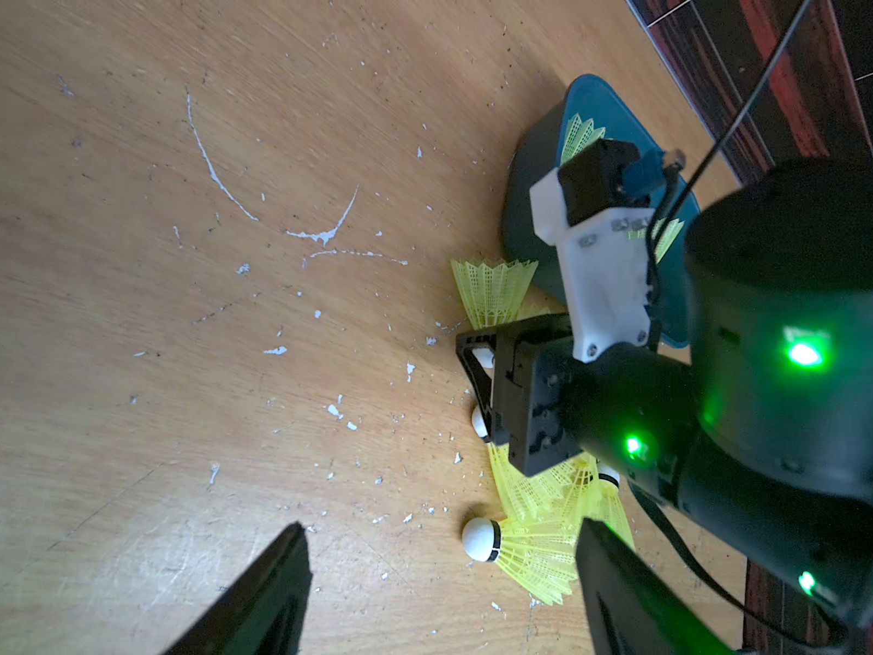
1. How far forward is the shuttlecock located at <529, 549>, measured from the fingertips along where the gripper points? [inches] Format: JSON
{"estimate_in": 5}
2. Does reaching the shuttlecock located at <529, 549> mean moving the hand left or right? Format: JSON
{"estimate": "right"}
